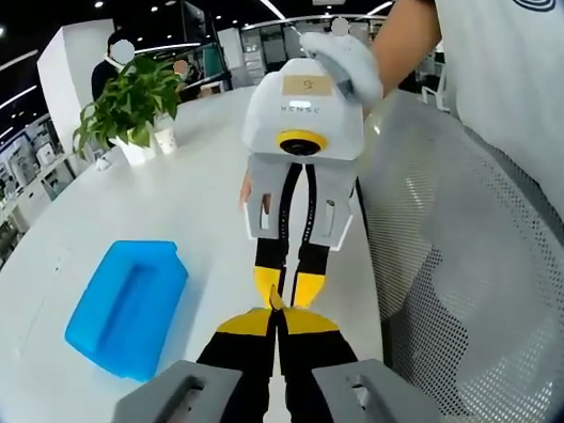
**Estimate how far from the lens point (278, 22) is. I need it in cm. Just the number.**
426.9

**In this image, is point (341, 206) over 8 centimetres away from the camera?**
Yes.

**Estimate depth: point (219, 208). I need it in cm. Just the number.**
36.6

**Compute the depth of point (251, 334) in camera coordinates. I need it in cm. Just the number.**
8.3

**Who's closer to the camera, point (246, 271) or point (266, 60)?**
point (246, 271)

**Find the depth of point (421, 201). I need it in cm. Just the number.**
22.3

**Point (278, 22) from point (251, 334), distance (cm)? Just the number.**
640.2

